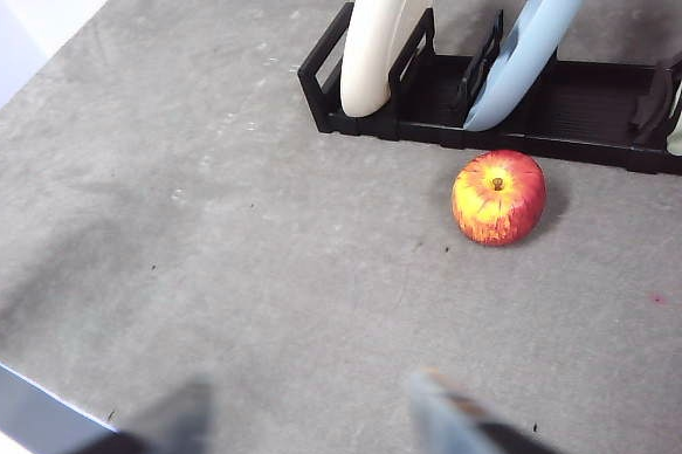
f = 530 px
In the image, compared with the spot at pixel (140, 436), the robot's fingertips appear higher.
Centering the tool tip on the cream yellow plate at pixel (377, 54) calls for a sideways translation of 2.1 inches right.
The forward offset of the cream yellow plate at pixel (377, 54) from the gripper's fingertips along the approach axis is 14.7 inches.
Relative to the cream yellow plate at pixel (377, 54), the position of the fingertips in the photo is lower.
